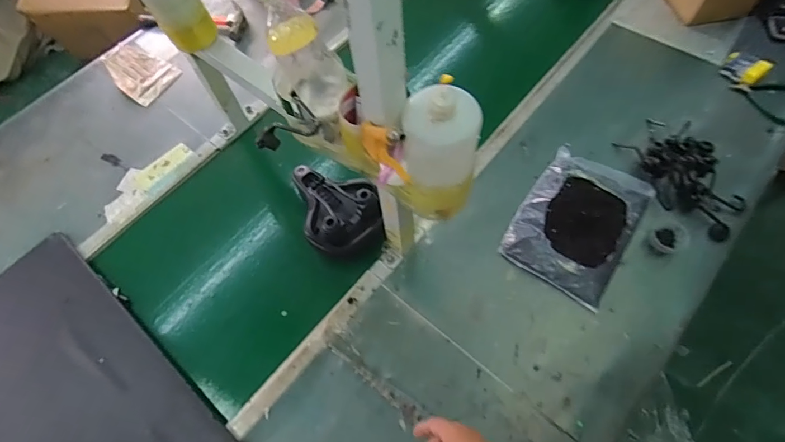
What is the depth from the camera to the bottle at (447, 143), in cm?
59.4
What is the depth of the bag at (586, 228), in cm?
90.9
